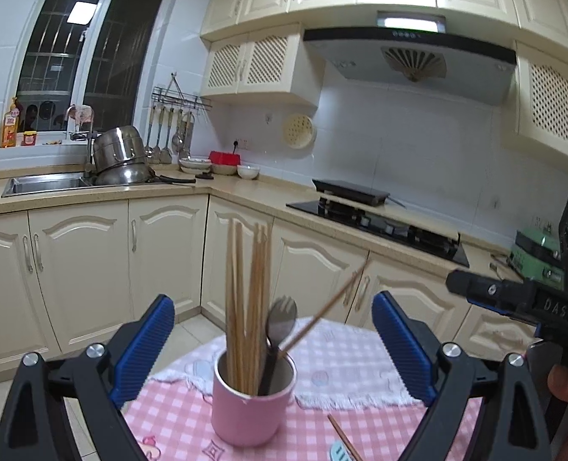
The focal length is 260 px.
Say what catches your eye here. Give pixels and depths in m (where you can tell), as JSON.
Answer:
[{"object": "black stove", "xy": [380, 223], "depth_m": 0.953}, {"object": "steel sink", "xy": [45, 183]}, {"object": "dull grey metal spork", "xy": [281, 322], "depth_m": 0.259}, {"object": "pink cup", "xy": [253, 401], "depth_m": 0.186}, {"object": "table run cream cabinets", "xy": [79, 276], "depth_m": 0.780}]

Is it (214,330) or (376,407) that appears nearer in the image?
(376,407)

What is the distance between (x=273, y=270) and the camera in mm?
1084

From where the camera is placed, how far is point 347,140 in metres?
1.388

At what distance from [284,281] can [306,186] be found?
2.387 feet

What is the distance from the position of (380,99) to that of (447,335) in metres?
1.196

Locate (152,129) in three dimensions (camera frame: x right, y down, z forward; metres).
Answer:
(-0.816, -0.629, 1.394)

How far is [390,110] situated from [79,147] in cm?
170.2

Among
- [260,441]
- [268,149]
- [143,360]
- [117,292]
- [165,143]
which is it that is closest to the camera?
[143,360]

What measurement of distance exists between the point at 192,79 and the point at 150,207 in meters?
1.046

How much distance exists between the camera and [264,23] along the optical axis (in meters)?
1.143

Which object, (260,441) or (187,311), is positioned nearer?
(260,441)

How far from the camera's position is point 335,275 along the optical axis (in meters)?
0.925

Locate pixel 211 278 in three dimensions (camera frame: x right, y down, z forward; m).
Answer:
(-0.384, 0.259, 1.340)

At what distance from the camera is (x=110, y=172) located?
0.965m

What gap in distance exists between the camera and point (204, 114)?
1.665m

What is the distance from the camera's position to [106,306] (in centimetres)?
91.5

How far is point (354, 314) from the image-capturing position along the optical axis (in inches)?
35.41
